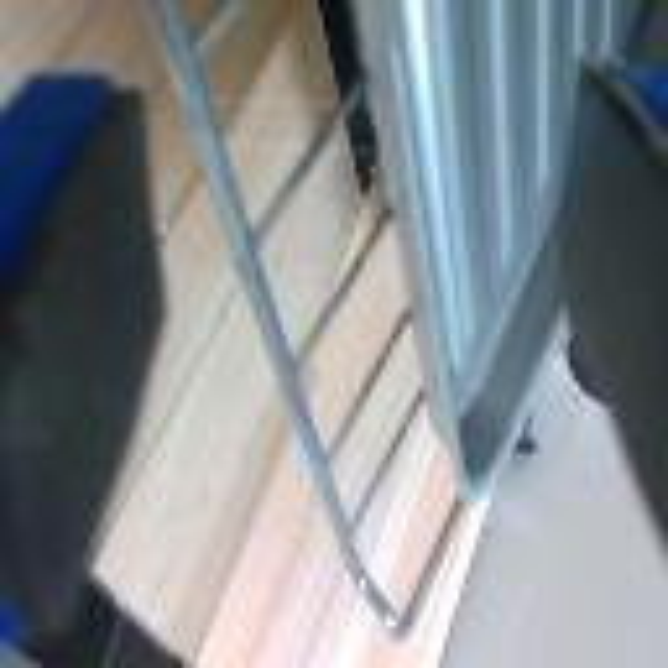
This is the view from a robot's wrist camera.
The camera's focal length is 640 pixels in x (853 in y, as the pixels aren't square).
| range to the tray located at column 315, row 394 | 29.8 cm. |
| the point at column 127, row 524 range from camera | 21.6 cm. |
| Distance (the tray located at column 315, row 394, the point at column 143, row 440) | 10.1 cm. |
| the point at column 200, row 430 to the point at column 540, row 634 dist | 46.4 cm. |
